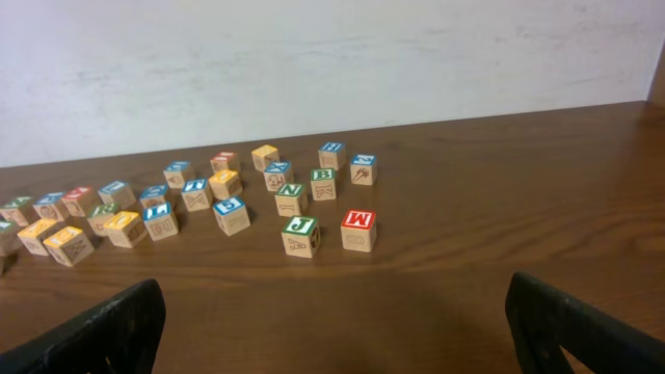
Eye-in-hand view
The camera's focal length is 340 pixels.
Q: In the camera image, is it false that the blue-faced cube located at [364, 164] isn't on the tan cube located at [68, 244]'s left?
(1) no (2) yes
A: (1)
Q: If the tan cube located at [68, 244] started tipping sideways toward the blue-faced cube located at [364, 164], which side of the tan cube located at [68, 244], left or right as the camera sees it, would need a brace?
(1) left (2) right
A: (2)
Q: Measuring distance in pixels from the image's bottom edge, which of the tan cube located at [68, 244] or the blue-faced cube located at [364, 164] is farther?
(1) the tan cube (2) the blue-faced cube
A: (2)
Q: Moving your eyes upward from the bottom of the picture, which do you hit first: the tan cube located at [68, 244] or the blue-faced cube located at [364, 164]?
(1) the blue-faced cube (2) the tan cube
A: (2)
